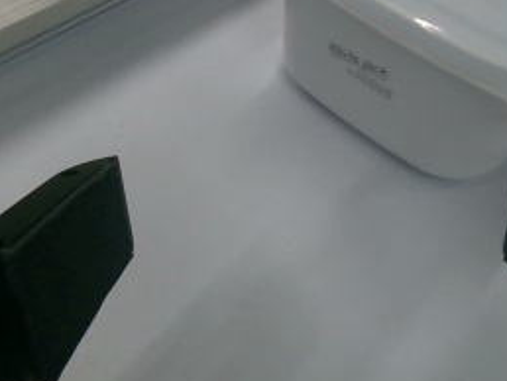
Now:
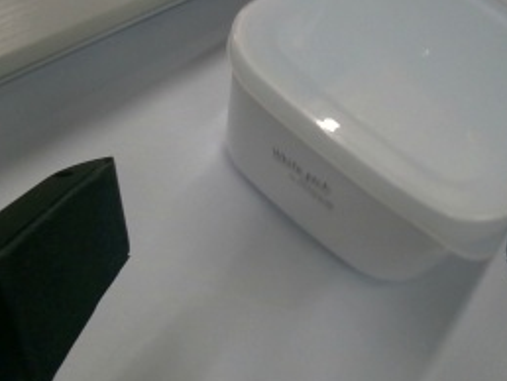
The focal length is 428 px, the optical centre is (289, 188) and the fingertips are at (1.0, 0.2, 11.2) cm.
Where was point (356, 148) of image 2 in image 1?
[412, 13]
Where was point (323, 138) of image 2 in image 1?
[378, 9]
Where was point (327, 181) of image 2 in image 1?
[385, 65]
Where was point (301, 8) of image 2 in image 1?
out of view
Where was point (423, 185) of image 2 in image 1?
[488, 41]
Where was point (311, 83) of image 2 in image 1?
out of view
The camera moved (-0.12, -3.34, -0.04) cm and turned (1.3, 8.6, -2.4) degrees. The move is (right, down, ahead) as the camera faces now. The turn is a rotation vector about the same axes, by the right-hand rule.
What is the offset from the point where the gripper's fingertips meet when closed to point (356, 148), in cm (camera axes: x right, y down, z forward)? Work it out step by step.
Match in image 1: (412, 13)
Lens distortion: small
With the camera's turn undone = (412, 13) rotated by (-1.3, -8.6, 2.4) degrees = (351, 33)
Disparity in y = 33 − 148 = -115 px
Pixels from centre = 33 − 188 = -155 px
Depth = (focal length × move down − pixels from centre × move ahead) / disparity = (428 × (-3.34) − (-155) × (-0.04)) / (-115) = (-1429.52 − 6.2) / (-115) = -1435.72 / (-115) = 12.5 cm
Right of the camera = (x − centre x) × depth / focal length = (356 − 289) × 12.5 / 428 = 2.0 cm
Down from the camera = (y − centre y) × depth / focal length = (148 − 188) × 12.5 / 428 = -1.2 cm
From the fingertips = (right, down, depth) − fingertips = (2.0, -1.2, 12.5) − (1.0, 0.2, 11.2) = (1.0, -1.4, 1.3) cm
Would the fingertips close on that exact spot? no
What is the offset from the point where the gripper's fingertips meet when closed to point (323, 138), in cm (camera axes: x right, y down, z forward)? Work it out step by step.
Match in image 1: (378, 9)
Lens distortion: small
With the camera's turn undone = (378, 9) rotated by (-1.3, -8.6, 2.4) degrees = (319, 26)
Disparity in y = 26 − 138 = -112 px
Pixels from centre = 26 − 188 = -162 px
Depth = (focal length × move down − pixels from centre × move ahead) / disparity = (428 × (-3.34) − (-162) × (-0.04)) / (-112) = (-1429.52 − 6.48) / (-112) = -1436 / (-112) = 12.8 cm
Right of the camera = (x − centre x) × depth / focal length = (323 − 289) × 12.8 / 428 = 1.0 cm
Down from the camera = (y − centre y) × depth / focal length = (138 − 188) × 12.8 / 428 = -1.5 cm
From the fingertips = (right, down, depth) − fingertips = (1.0, -1.5, 12.8) − (1.0, 0.2, 11.2) = (0.0, -1.7, 1.6) cm
Would the fingertips close on that exact spot? no
